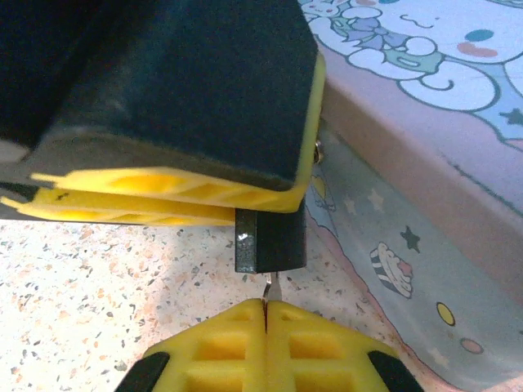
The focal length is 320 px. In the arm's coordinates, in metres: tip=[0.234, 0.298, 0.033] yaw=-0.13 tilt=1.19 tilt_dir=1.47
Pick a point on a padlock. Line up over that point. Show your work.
Padlock: pixel (270, 238)
Spot straight below the gripper: (267, 318)
Gap right in the picture ≈ 0.002 m
Gap up in the picture ≈ 0.014 m
Picture right, in the arm's axes = (cos(yaw), sin(yaw)) = (cos(-0.13), sin(-0.13)) = (0.992, -0.130)
Picture up, in the arm's axes = (-sin(yaw), cos(yaw)) = (0.130, 0.992)
Move = gap right × picture right + gap up × picture up = 0.002 × (0.992, -0.130) + 0.014 × (0.130, 0.992) = (0.004, 0.014) m
Goal = tip + move = (0.234, 0.298) + (0.004, 0.014) = (0.238, 0.312) m
Distance to move = √(0.004² + 0.014²) = 0.015 m
Lined up to begin with (within 0.02 m)? 0.015 < 0.02, so yes
